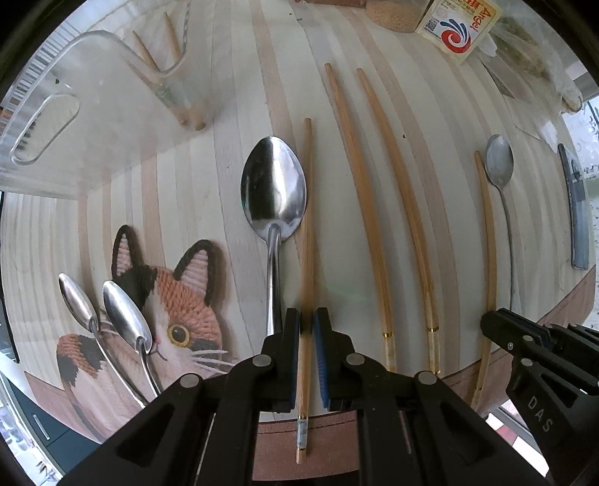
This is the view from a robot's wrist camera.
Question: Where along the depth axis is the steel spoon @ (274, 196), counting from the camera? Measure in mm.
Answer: 122 mm

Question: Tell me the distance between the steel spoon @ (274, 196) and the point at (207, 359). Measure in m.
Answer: 0.105 m

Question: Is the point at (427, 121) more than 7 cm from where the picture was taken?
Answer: yes

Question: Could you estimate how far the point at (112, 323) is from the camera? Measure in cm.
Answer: 11.7 cm

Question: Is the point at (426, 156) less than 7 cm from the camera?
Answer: no

